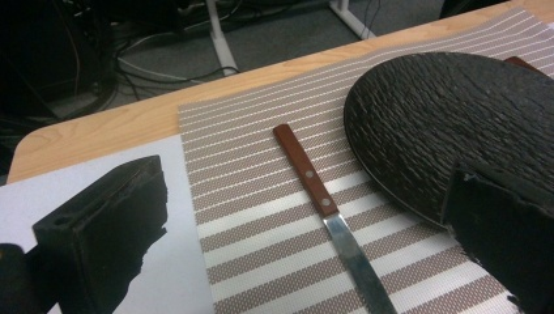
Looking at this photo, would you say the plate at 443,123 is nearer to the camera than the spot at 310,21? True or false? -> true
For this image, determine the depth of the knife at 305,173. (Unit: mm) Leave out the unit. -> 225
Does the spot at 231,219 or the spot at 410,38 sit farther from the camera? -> spot at 410,38
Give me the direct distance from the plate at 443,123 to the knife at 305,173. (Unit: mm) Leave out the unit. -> 134
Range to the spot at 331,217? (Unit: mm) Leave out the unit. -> 206
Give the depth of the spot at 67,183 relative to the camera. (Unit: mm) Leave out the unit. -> 245
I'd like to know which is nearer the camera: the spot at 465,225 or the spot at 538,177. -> spot at 465,225
